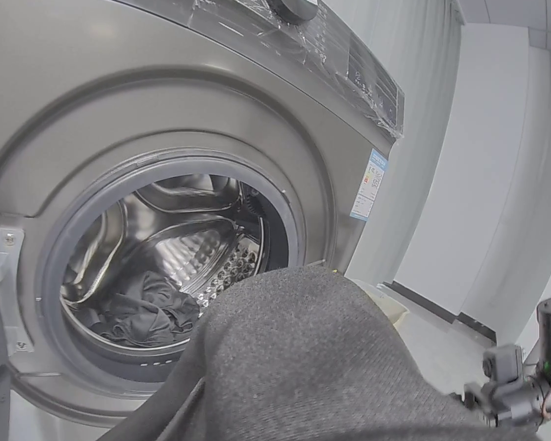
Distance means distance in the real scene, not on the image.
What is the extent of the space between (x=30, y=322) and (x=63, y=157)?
157 mm

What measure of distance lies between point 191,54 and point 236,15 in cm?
5.5

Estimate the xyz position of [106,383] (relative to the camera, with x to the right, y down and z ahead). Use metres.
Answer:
(-0.198, 0.198, 0.227)

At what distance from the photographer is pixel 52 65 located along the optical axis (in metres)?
0.118

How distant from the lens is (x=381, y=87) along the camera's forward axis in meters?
0.349

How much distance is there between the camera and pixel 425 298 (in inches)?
87.56

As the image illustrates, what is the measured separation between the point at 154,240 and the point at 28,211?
0.364m

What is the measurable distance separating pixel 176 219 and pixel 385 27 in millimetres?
1472

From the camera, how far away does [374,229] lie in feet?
5.608

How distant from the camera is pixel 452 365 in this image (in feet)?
4.131

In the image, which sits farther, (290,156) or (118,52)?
(290,156)

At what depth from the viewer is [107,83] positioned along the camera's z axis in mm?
149

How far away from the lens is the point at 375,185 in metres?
0.422

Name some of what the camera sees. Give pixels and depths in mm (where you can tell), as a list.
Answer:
- cloth (329, 417)
- drum (137, 313): 380 mm

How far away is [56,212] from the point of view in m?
0.154

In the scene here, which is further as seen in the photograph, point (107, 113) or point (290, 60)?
point (290, 60)

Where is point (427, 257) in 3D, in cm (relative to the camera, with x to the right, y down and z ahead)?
(144.1, 32.4, 226.3)

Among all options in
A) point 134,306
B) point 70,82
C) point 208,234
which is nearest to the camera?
point 70,82
